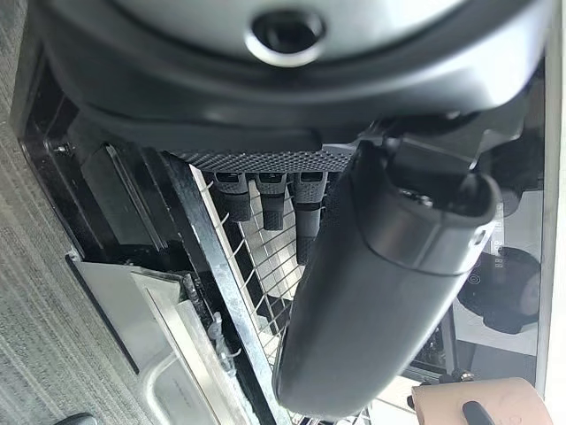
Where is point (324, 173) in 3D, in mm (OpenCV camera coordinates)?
(14, -24, 130)

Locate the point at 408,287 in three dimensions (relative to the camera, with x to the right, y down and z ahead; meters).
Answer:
(0.030, 0.017, 0.071)

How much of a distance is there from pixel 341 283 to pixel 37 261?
696mm

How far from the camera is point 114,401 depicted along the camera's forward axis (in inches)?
24.88

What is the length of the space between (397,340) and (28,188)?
2.325 ft

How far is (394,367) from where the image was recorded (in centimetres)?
9.0

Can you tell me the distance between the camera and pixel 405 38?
4.5 centimetres

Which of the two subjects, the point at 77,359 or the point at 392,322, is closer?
the point at 392,322

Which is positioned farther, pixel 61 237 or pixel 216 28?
pixel 61 237

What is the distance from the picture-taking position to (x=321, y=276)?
3.20 inches

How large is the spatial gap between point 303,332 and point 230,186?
0.306ft

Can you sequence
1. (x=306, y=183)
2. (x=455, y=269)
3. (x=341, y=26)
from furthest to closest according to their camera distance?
(x=306, y=183) → (x=455, y=269) → (x=341, y=26)

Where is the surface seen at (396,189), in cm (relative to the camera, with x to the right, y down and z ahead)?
(2.3, -0.8, 6.2)

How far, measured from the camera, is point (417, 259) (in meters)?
0.066

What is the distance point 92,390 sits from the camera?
1.966ft

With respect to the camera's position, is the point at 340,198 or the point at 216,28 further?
the point at 340,198

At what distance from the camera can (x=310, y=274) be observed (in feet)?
0.279

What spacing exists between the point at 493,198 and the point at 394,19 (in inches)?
1.80

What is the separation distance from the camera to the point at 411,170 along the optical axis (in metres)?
0.063

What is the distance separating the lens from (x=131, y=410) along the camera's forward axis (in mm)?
660

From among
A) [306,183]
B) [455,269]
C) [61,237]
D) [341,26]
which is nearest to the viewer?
[341,26]

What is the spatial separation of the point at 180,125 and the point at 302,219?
11.0cm
